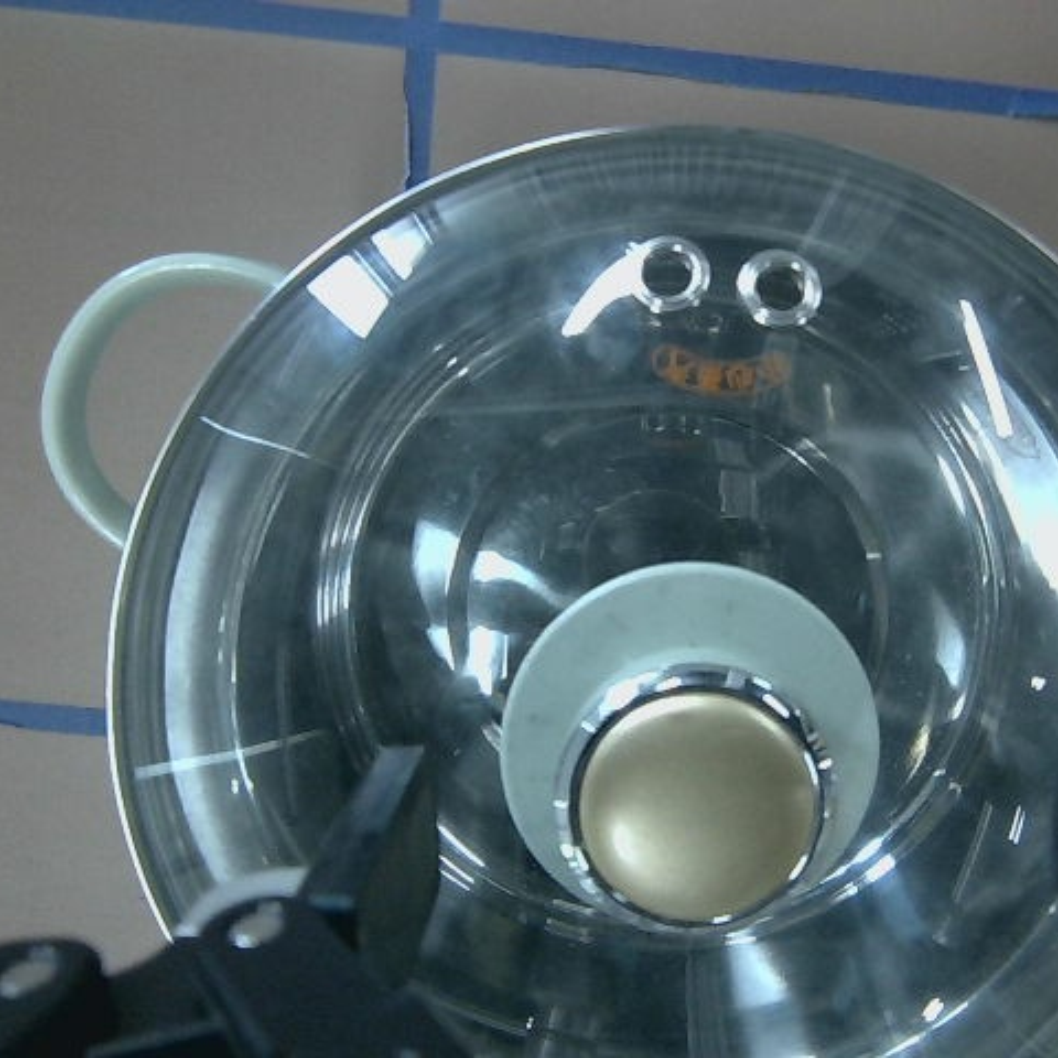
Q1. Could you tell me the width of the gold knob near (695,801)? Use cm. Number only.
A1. 3.6

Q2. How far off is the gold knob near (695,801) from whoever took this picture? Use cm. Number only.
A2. 14.7

